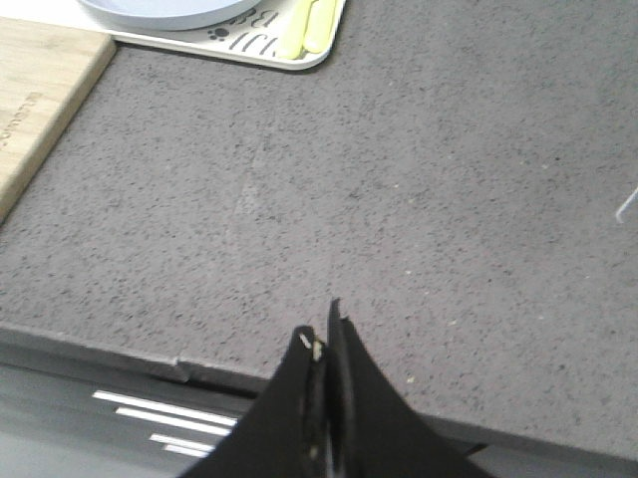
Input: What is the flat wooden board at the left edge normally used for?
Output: Cutting food on
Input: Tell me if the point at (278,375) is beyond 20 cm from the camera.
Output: No.
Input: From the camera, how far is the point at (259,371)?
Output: 29.5 cm.
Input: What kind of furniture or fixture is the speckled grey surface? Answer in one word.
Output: Countertop
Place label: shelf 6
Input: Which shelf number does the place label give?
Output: The label gives shelf 6.
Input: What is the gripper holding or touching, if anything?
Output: The gripper doesn't appear to be holding anything.
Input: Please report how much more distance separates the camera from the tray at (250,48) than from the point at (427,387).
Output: 16.1 cm.
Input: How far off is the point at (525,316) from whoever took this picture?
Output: 31.9 cm.
